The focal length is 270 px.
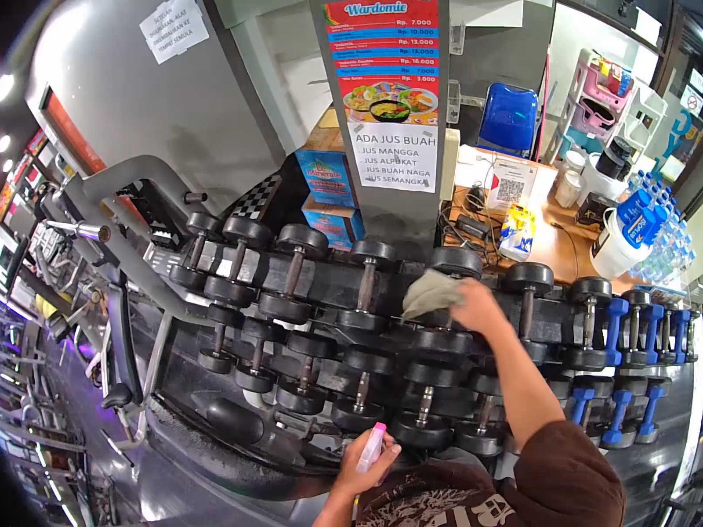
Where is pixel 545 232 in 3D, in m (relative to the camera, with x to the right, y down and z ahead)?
(0.692, -0.116, 0.790)

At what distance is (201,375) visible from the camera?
1.63 metres

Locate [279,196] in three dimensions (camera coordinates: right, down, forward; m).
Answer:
(-0.543, -0.499, 1.936)

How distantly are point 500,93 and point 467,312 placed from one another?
1.73m

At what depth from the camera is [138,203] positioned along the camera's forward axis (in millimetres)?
1535

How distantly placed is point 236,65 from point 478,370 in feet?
4.35

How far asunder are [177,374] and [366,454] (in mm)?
1983

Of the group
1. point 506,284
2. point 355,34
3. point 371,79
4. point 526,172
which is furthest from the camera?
point 526,172

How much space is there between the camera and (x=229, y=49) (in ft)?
1.99

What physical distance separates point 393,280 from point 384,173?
0.958 feet

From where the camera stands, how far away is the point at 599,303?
54.2 cm

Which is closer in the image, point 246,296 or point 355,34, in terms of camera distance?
point 355,34

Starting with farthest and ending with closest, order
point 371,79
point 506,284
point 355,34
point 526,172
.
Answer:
point 526,172 > point 506,284 > point 371,79 > point 355,34

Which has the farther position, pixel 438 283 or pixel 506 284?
pixel 506 284

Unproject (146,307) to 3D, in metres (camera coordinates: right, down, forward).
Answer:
(-2.043, 0.425, 2.090)

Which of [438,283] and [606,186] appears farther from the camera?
[606,186]

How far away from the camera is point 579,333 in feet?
1.76

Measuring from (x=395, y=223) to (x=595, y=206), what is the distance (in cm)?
78.6

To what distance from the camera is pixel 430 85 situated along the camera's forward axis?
0.43m

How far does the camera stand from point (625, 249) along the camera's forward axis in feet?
1.72

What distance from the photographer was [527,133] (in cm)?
144.2

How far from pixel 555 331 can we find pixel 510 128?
4.938ft

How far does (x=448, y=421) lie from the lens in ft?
2.71
